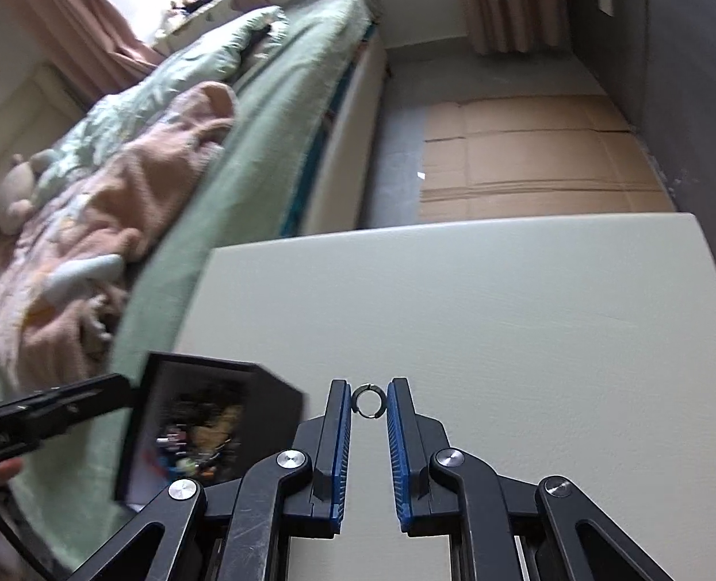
<question>Which one's further back, pixel column 395, row 115 or pixel column 521, row 418?</question>
<answer>pixel column 395, row 115</answer>
<question>Point to the white table.</question>
<answer>column 562, row 320</answer>
<question>Pixel column 593, row 135 further away than pixel column 203, row 139?</question>
<answer>yes</answer>
